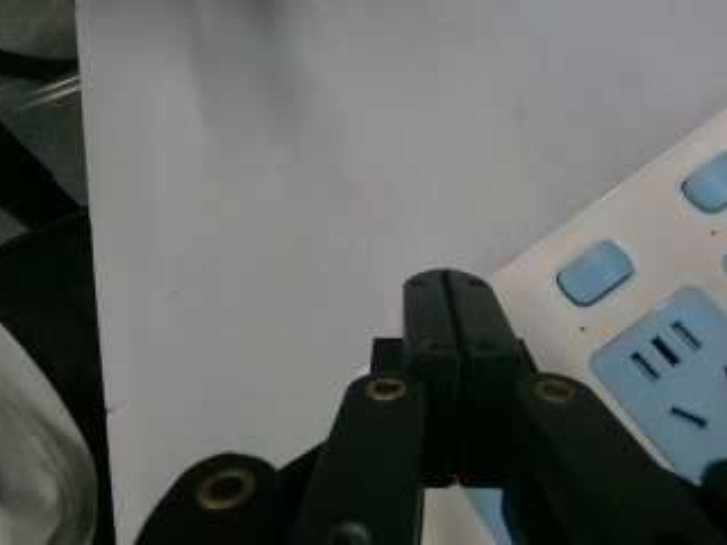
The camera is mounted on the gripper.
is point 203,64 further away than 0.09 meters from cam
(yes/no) Yes
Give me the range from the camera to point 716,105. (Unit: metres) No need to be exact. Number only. 0.16
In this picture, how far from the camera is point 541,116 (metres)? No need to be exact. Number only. 0.18
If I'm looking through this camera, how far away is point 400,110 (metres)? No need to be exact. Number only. 0.19
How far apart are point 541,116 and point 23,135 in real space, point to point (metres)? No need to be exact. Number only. 1.40
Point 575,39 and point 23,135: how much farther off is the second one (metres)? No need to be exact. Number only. 1.05
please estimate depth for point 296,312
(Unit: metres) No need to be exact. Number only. 0.17
